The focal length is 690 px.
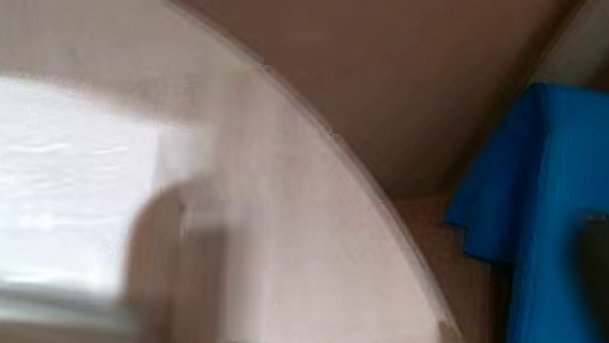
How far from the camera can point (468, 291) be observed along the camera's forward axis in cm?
60.8

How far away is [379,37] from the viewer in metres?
0.52

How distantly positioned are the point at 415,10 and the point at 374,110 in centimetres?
11.0

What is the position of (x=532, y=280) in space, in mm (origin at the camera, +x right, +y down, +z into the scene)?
(150, 73, 459)

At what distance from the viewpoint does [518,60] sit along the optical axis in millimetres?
571

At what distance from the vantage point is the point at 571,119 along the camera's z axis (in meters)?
0.48

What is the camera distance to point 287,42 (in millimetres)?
504

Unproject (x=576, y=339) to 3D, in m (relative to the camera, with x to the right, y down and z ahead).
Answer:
(0.182, 0.113, 0.461)

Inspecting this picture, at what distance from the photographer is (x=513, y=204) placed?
55.2 centimetres

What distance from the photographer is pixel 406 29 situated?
517 mm

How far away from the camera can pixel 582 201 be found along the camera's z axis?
471mm

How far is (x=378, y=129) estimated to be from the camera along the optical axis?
2.024ft

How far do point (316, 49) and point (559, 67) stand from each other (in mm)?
190

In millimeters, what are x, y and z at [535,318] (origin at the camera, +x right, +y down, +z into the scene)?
(153, 98, 458)

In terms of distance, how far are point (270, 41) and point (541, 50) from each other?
8.44 inches
